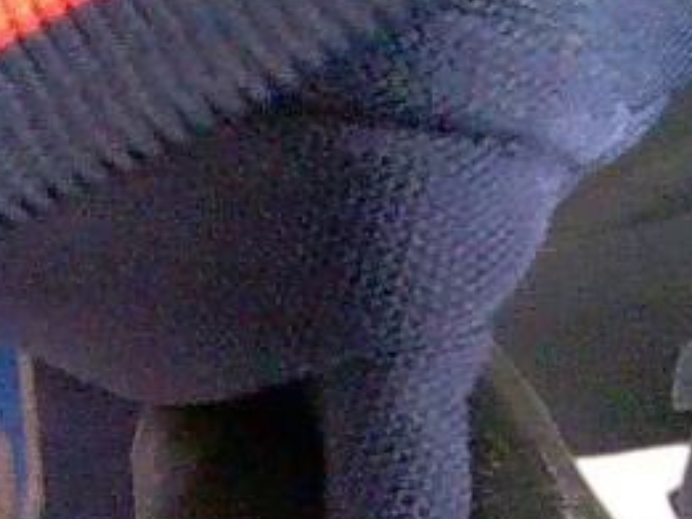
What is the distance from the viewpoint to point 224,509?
0.207 ft

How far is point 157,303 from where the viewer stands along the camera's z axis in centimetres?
6.5

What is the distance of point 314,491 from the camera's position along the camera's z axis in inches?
2.58

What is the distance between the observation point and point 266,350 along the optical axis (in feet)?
0.21

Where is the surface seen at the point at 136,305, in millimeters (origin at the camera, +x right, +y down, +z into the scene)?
(-13, 3, 66)

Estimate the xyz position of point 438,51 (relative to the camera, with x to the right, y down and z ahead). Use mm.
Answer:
(5, -11, 61)

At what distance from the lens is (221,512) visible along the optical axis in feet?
0.21

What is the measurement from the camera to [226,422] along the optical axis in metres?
0.07

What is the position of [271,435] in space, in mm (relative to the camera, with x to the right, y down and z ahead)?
(-5, 11, 68)

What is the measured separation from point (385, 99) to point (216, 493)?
25mm

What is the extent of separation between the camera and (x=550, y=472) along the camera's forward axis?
0.225ft

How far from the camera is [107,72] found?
5.6 cm

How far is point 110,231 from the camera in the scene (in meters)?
0.06
